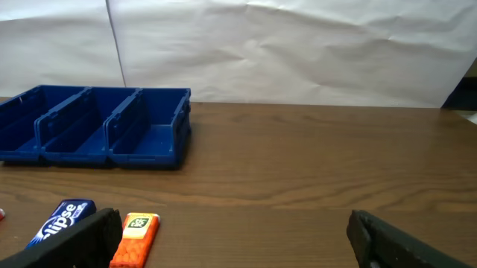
Operator: The blue tray located at [70, 125] — left of the gripper or not?
Robot: yes
Operator: gap between jaw tips and the blue pack located at [73, 209]? Reply in plain English.
Robot: The fingertips are 0.272 m from the blue pack located at [73, 209].
Operator: How far does the TCP still need to travel forward to reach the level of the blue tray located at [70, 125]? Reply in plain English.
Robot: Something like 0.288 m.
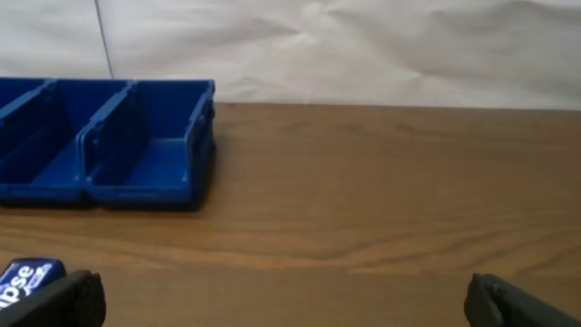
Operator: The blue pack located at [30, 272] — left of the gripper or not?
Robot: yes
Operator: How far does the TCP still need to travel forward to reach the level of the blue pack located at [30, 272]? Reply in plain English.
Robot: Something like 0.134 m.
